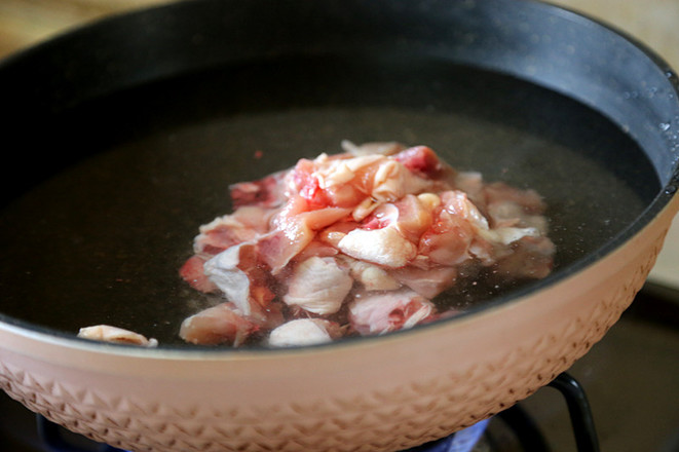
The spot at pixel (647,135) lies at a distance from the pile of raw meat @ (355,247) of about 17.0 cm.
The picture puts the pile of raw meat at a depth of 49.3 cm.
The scene depth at the spot at pixel (647,135) is 56.3 cm.
